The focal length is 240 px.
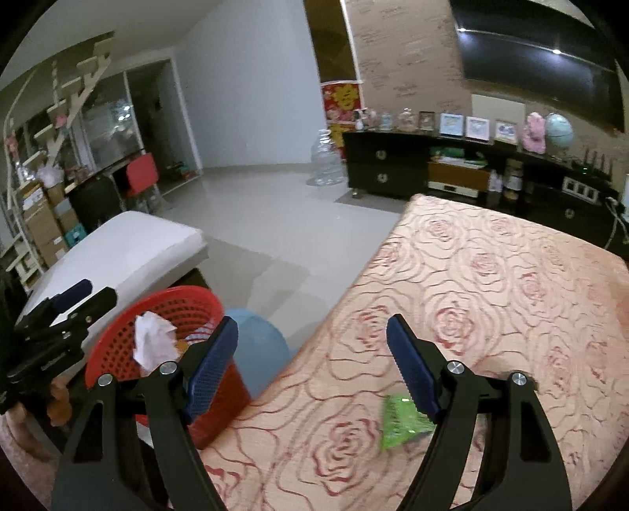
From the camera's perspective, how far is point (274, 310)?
34.99 inches

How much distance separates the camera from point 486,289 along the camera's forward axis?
281 millimetres

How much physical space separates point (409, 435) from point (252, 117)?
2.744 metres

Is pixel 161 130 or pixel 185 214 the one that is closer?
pixel 185 214

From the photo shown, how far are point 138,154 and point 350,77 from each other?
2.649 meters

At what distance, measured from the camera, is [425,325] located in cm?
26.2

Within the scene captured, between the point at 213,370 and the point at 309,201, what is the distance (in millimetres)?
1613

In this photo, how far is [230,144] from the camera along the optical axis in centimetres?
265.3

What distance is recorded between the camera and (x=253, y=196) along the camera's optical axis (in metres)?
1.959

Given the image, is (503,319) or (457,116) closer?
(503,319)

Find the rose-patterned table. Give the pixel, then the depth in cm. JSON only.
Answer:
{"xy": [491, 283], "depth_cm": 28.7}

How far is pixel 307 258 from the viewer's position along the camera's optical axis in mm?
1115

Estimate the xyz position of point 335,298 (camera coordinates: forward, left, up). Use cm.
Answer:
(88.4, -8.6, -14.6)

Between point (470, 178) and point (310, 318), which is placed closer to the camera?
point (310, 318)

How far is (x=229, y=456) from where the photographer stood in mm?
167

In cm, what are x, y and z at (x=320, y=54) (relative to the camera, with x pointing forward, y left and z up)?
(138.4, -6.3, 158.4)

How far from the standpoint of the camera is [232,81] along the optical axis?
2.024 metres

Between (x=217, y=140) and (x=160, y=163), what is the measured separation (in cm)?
186.9

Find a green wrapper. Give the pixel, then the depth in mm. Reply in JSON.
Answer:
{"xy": [400, 423], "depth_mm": 159}
